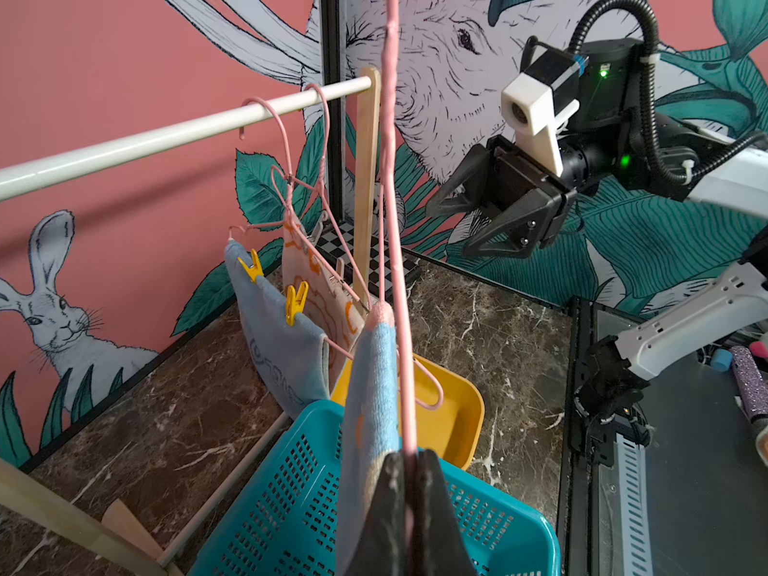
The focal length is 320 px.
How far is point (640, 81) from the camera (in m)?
0.272
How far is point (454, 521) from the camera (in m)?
0.068
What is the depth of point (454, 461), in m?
0.522
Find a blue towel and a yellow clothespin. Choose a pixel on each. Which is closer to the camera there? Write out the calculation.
Blue towel: at (288, 349), depth ≈ 44.2 cm
Yellow clothespin: at (294, 296), depth ≈ 39.8 cm
Comparison: 39.8 < 44.2
Closer to the camera: yellow clothespin
